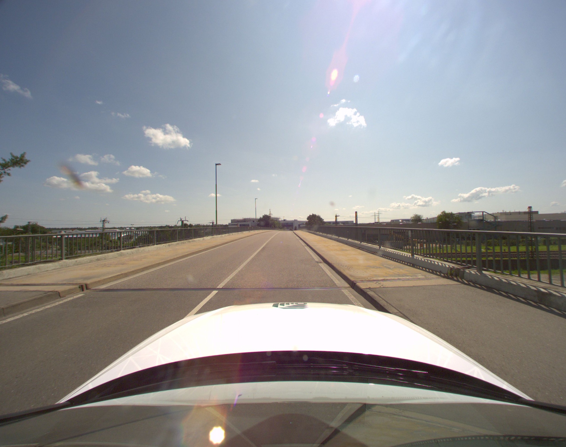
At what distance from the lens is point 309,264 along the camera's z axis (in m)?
7.83

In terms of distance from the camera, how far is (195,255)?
1076cm

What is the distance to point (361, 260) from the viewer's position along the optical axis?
784 centimetres

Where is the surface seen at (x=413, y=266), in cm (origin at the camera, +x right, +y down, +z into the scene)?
(385, 132, 648)

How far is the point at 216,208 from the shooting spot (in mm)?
24355

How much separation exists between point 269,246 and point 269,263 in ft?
20.6

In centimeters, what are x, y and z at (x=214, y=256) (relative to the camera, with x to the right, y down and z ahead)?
(-357, 164, 1037)

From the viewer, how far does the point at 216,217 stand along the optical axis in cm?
2433

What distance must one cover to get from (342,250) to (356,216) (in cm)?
4581

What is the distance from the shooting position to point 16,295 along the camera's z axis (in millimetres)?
4197

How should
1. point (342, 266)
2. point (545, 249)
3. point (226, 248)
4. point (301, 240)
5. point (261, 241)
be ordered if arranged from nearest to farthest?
point (545, 249), point (342, 266), point (226, 248), point (261, 241), point (301, 240)

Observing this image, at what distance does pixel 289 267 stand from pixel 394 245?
434cm

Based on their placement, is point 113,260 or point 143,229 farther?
point 143,229

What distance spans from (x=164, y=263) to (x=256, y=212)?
4710 cm

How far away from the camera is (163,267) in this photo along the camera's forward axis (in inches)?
300

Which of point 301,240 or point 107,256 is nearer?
point 107,256

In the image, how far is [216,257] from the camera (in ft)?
33.2

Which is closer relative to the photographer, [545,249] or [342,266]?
[545,249]

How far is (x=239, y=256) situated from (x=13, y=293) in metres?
6.77

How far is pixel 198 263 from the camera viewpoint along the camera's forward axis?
8403 mm

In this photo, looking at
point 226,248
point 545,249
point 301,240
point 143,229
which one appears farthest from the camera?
point 301,240

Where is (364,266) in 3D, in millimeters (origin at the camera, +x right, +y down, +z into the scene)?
(2423, 1380, 6648)

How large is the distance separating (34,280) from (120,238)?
4641 mm
